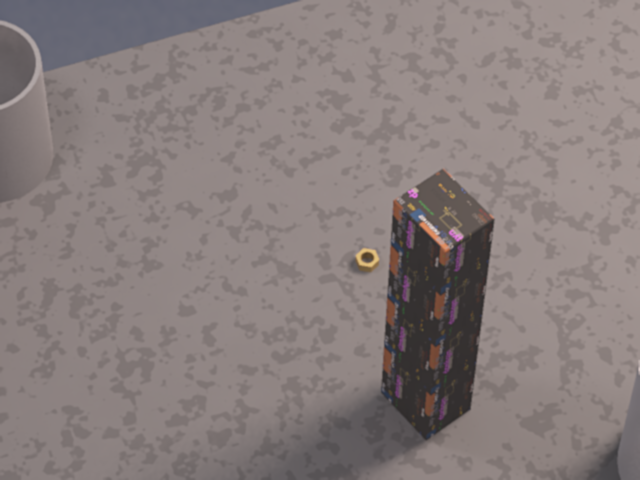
measured depth of the nut at pixel (x=370, y=255): 1.47 m
measured depth of the spot at pixel (x=529, y=370): 1.42 m
measured depth of the spot at pixel (x=59, y=260): 1.46 m
measured depth of the box at pixel (x=435, y=302): 1.27 m
measured depth of the spot at pixel (x=137, y=318): 1.44 m
